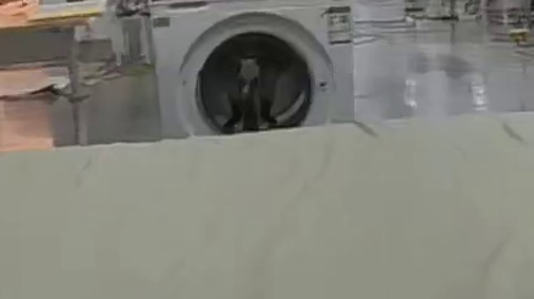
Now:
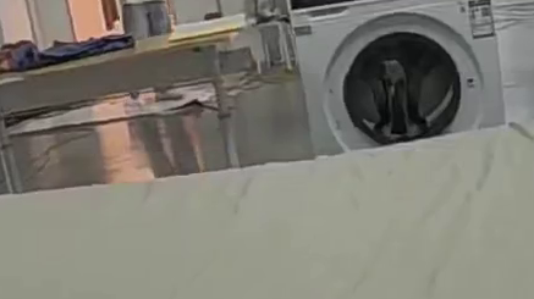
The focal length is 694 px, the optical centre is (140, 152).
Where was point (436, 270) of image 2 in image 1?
[268, 250]
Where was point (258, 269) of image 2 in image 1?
[92, 241]
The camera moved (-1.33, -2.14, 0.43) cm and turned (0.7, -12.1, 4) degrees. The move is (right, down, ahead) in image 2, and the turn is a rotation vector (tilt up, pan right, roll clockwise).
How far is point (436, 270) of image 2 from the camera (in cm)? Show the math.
Match in image 1: (268, 250)
Lens distortion: too large to triangulate
Estimated depth: about 59.8 cm
